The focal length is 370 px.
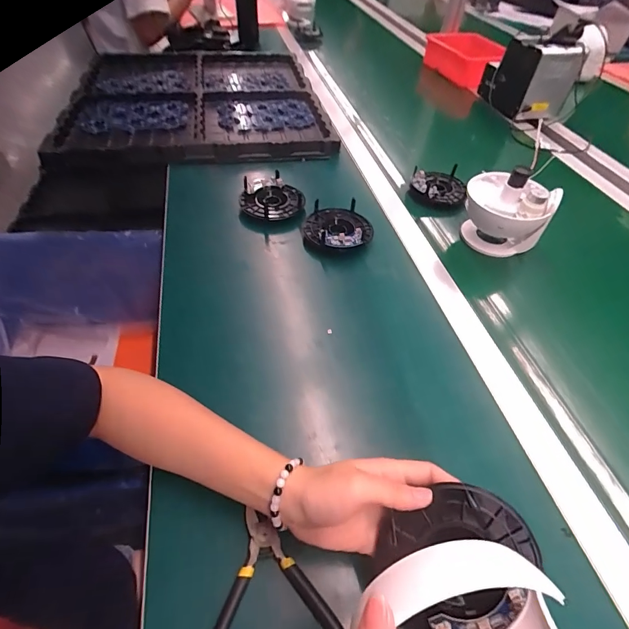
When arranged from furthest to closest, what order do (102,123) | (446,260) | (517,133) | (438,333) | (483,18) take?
1. (483,18)
2. (517,133)
3. (102,123)
4. (446,260)
5. (438,333)

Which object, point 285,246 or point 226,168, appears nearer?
point 285,246

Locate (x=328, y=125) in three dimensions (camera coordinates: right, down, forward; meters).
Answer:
(0.031, -0.404, 0.793)

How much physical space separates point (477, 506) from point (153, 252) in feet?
2.480

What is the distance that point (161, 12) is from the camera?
1.112 metres

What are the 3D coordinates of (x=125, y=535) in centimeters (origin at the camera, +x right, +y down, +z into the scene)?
(-37.3, 43.6, 73.2)

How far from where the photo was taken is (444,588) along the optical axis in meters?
0.170

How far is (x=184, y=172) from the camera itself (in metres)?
0.707

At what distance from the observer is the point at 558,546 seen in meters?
0.306

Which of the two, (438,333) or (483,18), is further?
(483,18)

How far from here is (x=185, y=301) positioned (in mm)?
463

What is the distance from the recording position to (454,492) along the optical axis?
24.8 cm

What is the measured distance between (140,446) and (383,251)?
382 mm

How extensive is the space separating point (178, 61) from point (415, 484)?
1.128m

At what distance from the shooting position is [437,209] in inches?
25.35

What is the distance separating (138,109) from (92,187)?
53.0 cm

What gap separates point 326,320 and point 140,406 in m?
0.221

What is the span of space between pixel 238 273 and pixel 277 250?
7.1 cm

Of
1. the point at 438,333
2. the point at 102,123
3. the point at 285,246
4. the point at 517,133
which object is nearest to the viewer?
the point at 438,333

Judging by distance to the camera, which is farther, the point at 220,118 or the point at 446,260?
the point at 220,118

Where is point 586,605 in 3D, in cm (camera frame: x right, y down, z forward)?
(20.8, 22.2, 28.3)

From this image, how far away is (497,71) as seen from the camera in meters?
0.955

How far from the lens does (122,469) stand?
0.752 metres
